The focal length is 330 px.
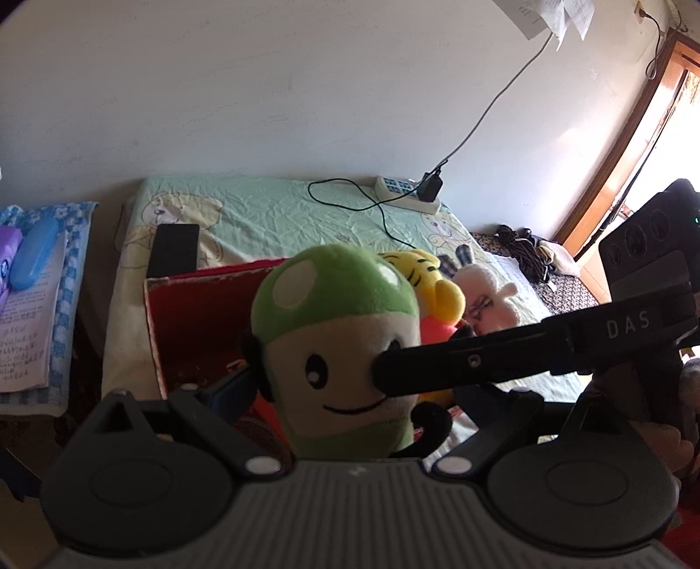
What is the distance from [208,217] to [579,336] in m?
0.552

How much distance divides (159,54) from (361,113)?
0.445m

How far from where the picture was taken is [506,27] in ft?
1.817

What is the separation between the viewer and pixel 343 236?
23.71 inches

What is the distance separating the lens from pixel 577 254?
5.098 feet

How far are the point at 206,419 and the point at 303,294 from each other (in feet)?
0.194

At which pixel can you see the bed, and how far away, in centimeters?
(271, 214), 57.4 centimeters

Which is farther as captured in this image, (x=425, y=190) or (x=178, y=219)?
(x=425, y=190)

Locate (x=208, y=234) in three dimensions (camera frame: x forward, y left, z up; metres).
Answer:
(0.466, 0.239, 0.087)

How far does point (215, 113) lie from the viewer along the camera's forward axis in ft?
1.688

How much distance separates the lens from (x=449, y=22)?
518 millimetres

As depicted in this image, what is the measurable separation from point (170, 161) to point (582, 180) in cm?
153.9

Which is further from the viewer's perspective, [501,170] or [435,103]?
[501,170]

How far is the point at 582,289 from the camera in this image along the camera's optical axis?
120.7 cm

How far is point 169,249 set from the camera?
1.338 feet

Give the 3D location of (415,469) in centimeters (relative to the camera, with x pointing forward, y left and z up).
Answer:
(6.0, -1.2, -3.8)

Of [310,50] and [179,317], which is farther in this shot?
[310,50]

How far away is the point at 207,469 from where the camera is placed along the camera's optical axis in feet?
0.180

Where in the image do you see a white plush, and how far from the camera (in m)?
(485, 293), 0.440 m
